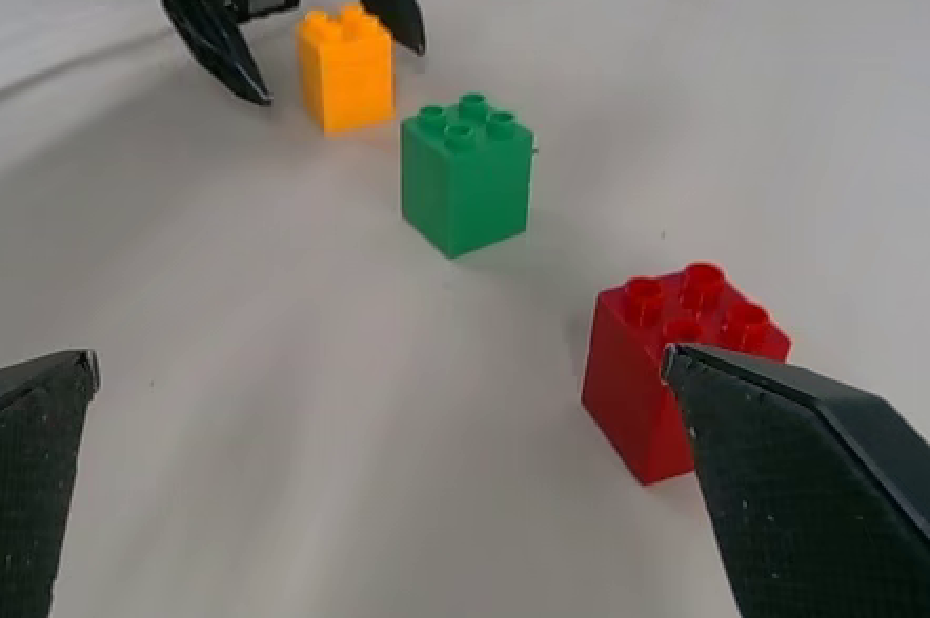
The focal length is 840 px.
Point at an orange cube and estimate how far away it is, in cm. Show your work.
Location: (346, 55)
Edge pixels: (340, 14), (355, 127)
Size in the image = √((355 - 340)² + (127 - 14)²) = 114 px
True size ≈ 4.6 cm
Distance from the camera = focal length × true size / size in the image = 840 × 4.6 / 114 = 33.9 cm
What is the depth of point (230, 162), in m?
0.35
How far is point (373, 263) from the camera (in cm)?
28.5
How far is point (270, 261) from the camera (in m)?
0.29
